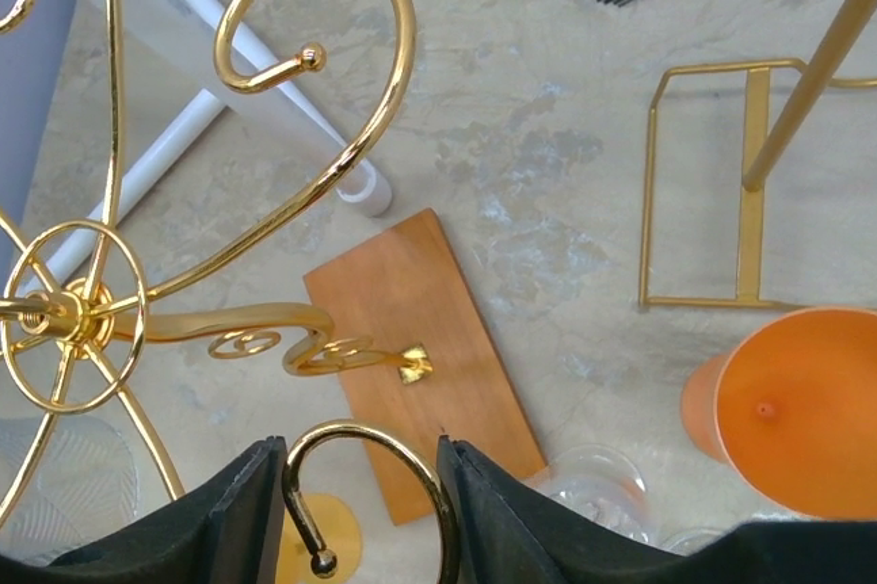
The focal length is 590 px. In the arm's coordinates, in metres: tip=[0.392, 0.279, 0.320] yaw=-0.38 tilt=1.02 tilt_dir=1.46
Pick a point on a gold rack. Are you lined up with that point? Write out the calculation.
Gold rack: at (71, 317)
Where the gripper would land, going straight down: (531, 427)
Error right in the image: about -0.080 m
Error up in the image: about 0.033 m
Image right, in the arm's axes = (cos(yaw), sin(yaw)) = (cos(-0.38), sin(-0.38)) = (0.929, -0.371)
Image up, in the arm's axes = (-sin(yaw), cos(yaw)) = (0.371, 0.929)
Move = error right * image right + error up * image up = -0.080 * (0.929, -0.371) + 0.033 * (0.371, 0.929) = (-0.062, 0.060) m
New position = tip + move = (0.392, 0.279) + (-0.062, 0.060) = (0.330, 0.339) m
Distance to move = sqrt((-0.062)^2 + 0.060^2) = 0.086 m
Lined up (within 0.02 m)? 0.086 >= 0.02, so no
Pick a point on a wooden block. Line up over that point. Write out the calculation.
Wooden block: at (391, 290)
Where the gripper would land, going straight down: (531, 427)
Error right in the image: about -0.101 m
Error up in the image: about 0.105 m
Image right, in the arm's axes = (cos(yaw), sin(yaw)) = (cos(-0.38), sin(-0.38)) = (0.929, -0.371)
Image up, in the arm's axes = (-sin(yaw), cos(yaw)) = (0.371, 0.929)
Move = error right * image right + error up * image up = -0.101 * (0.929, -0.371) + 0.105 * (0.371, 0.929) = (-0.055, 0.135) m
New position = tip + move = (0.392, 0.279) + (-0.055, 0.135) = (0.337, 0.414) m
Distance to move = sqrt((-0.055)^2 + 0.135^2) = 0.146 m
Lined up before moving (within 0.02 m)? 0.146 >= 0.02, so no
